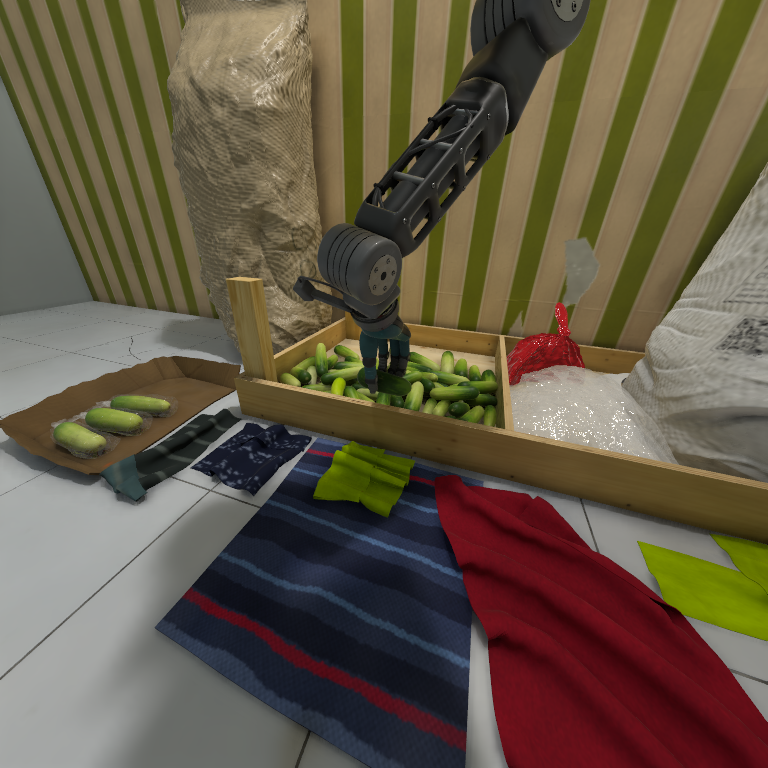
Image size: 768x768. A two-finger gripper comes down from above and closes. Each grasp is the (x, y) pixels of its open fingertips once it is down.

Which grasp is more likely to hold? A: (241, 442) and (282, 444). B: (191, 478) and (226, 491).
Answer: A

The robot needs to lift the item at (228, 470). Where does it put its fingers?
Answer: [[246, 438], [275, 448]]

